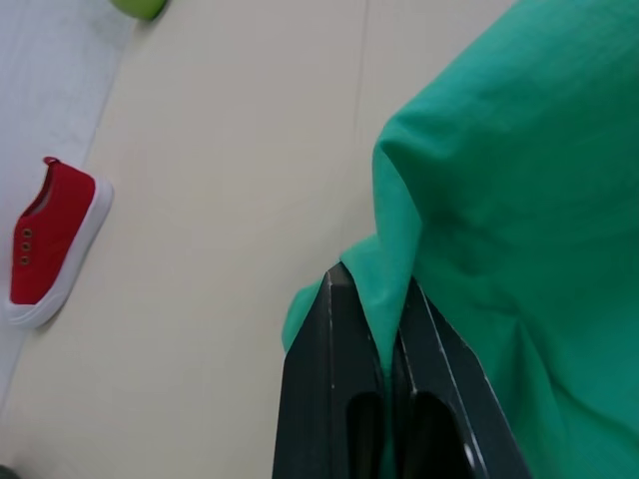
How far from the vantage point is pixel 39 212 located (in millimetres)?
388

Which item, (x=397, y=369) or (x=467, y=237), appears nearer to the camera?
(x=397, y=369)

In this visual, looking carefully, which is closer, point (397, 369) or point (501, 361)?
point (397, 369)

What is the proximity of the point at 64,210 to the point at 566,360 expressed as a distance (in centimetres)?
44.8

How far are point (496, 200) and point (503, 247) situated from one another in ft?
0.04

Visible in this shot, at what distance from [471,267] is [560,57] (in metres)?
0.05

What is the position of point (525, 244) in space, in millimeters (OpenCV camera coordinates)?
(47, 1, 90)

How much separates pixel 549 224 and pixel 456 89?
0.121ft

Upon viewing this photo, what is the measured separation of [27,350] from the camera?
1.406 feet

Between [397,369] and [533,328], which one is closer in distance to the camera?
[397,369]

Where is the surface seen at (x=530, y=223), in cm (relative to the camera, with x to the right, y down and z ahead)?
(4.8, -0.4, 8.9)

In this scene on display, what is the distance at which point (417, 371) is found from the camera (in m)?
0.06

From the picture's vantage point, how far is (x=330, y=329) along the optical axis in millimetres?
65

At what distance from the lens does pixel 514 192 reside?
8.6 cm

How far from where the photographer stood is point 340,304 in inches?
2.73

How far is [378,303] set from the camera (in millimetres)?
68

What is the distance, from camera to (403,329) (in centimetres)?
6.5

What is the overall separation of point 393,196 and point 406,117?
1.9cm

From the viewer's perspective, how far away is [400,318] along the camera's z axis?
67 millimetres

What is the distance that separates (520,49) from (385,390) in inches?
2.63

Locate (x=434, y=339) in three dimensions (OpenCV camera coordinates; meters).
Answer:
(0.019, 0.017, 0.065)
